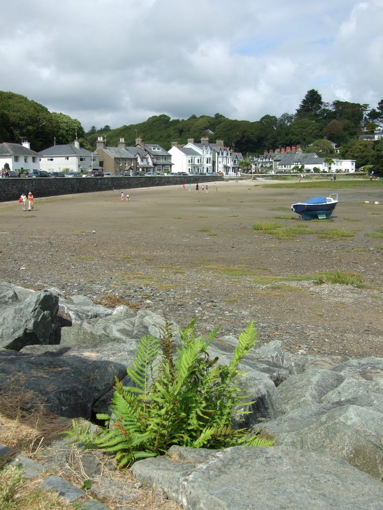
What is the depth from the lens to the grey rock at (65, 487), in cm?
289.8
